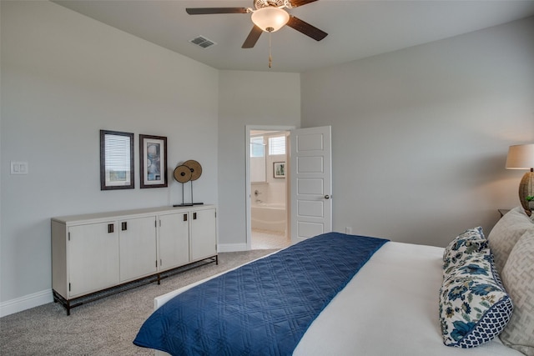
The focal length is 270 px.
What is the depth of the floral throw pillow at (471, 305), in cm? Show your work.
Edge pixels: (474, 252), (474, 347)
Actual span ~ 34.4 cm
Span in the image = 347 - 252 = 95 px
Depth = focal length * actual span / span in the image = 270 * 34.4 / 95 = 97.8 cm
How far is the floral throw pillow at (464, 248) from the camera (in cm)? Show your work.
Edge pixels: (442, 258), (484, 235)
Actual span ~ 28.2 cm
Span in the image = sqrt((484 - 442)**2 + (258 - 235)**2) = 48 px
Depth = focal length * actual span / span in the image = 270 * 28.2 / 48 = 158.6 cm
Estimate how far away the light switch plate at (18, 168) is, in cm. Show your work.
Edge pixels: (10, 168), (28, 168)
Actual span ~ 16.2 cm
Span in the image = 28 - 10 = 18 px
Depth = focal length * actual span / span in the image = 270 * 16.2 / 18 = 243.0 cm
